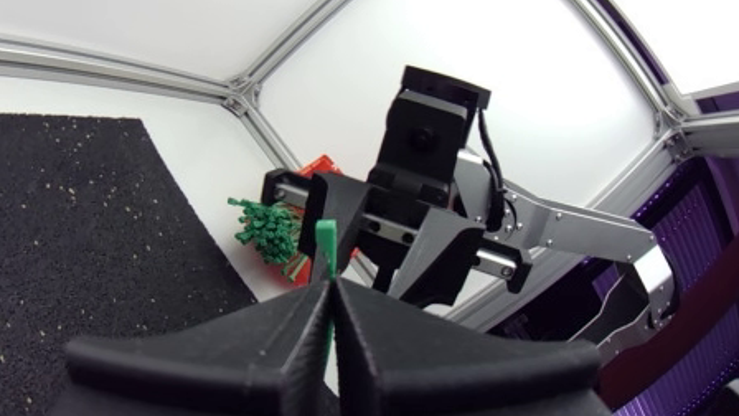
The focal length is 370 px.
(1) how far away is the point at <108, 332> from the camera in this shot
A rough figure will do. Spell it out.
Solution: two hundred forty-six millimetres
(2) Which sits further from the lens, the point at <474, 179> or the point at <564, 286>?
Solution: the point at <564, 286>
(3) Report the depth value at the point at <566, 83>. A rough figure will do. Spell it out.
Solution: six hundred eighty-four millimetres
